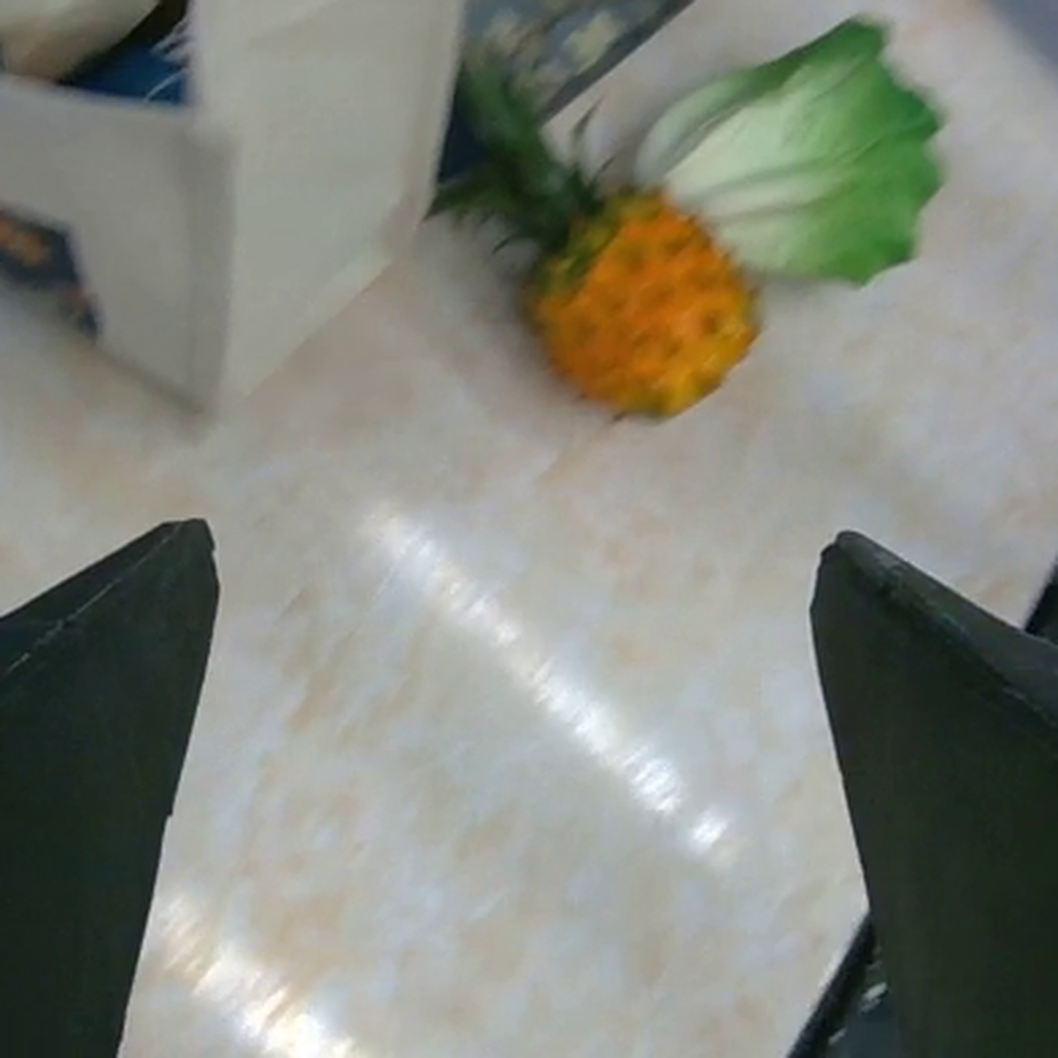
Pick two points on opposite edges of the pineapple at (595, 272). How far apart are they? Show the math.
Physical size ≈ 15.4 cm
Edges: (465, 176), (727, 371)
Size in the image = √((727 - 465)² + (371 - 176)²) = 327 px
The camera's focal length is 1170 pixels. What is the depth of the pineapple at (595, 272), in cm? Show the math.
Distance = focal length · physical size / size in the image = 1170 · 15.4 / 327 = 55.1 cm
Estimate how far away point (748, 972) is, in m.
0.53
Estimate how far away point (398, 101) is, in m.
0.44
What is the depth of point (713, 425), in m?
0.62
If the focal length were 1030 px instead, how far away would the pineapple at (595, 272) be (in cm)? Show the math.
Distance = focal length · physical size / size in the image = 1030 · 15.4 / 327 = 48.5 cm
